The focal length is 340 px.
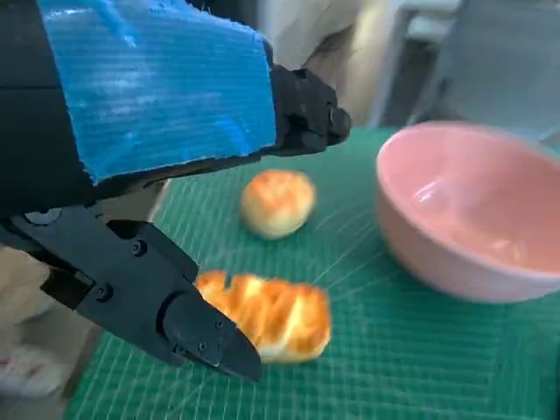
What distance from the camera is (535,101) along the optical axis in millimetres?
997

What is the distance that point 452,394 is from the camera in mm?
253

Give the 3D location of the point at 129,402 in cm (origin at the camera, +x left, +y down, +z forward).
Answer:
(10.3, 13.1, 23.4)

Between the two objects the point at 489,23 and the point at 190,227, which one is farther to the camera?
the point at 489,23

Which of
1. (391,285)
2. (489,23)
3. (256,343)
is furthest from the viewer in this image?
(489,23)

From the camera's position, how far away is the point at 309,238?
0.353 metres

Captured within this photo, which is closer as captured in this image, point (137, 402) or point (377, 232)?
point (137, 402)

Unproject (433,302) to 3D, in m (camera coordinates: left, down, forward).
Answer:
(-0.140, 0.081, 0.308)

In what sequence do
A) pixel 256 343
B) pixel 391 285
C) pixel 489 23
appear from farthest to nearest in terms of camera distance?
pixel 489 23 > pixel 391 285 > pixel 256 343

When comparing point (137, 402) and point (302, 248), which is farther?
point (302, 248)

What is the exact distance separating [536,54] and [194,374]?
44.72 inches

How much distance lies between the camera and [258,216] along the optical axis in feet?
1.075

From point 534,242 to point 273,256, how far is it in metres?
0.249

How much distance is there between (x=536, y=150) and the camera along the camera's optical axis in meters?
0.335

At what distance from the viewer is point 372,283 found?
320mm

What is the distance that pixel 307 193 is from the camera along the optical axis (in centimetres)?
34.7

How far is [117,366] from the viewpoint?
250mm

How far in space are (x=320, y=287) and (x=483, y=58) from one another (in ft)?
3.224

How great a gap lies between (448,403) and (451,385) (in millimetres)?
15

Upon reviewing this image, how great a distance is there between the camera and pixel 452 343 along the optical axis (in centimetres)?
28.1

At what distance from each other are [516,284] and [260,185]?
0.216m

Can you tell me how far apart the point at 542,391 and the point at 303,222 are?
9.16 inches

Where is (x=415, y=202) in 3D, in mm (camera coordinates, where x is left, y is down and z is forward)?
(-143, -10, 360)
